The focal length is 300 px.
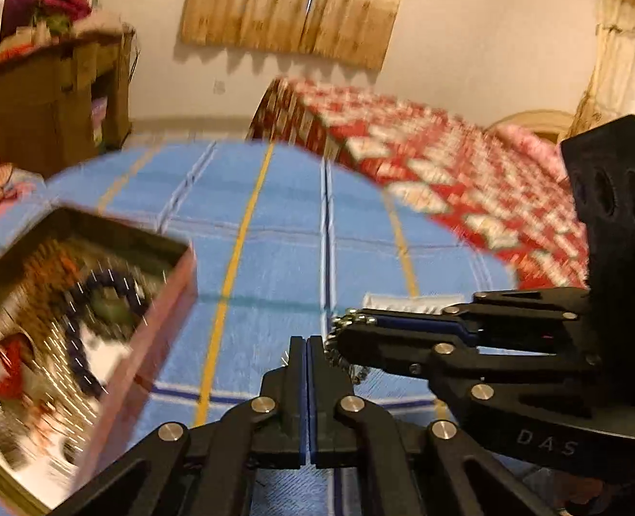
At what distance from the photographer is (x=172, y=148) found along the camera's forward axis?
35.5 cm

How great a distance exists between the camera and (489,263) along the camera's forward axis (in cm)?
28.5

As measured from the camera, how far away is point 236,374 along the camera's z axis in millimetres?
169

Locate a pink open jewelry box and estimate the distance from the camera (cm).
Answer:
(144, 346), 13.1 cm

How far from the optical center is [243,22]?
1440mm

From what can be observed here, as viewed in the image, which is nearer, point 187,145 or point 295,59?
point 187,145

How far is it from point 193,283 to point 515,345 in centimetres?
19.4

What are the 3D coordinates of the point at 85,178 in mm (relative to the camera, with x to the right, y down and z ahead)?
(-274, -98, 264)

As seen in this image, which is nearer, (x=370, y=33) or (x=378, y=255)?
(x=378, y=255)

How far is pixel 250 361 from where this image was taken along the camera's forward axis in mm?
179

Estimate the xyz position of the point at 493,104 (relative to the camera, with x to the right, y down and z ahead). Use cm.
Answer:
(152.4, -132.8, 198.2)

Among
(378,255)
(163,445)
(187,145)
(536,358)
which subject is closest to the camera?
(163,445)

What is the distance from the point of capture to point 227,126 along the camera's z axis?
79.31 inches

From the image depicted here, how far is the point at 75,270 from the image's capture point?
0.535 feet

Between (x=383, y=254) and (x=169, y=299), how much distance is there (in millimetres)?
201

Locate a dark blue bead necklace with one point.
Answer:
(74,327)

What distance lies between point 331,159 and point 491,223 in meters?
0.39

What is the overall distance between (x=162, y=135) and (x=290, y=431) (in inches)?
87.30

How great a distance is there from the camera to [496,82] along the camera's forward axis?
1883mm
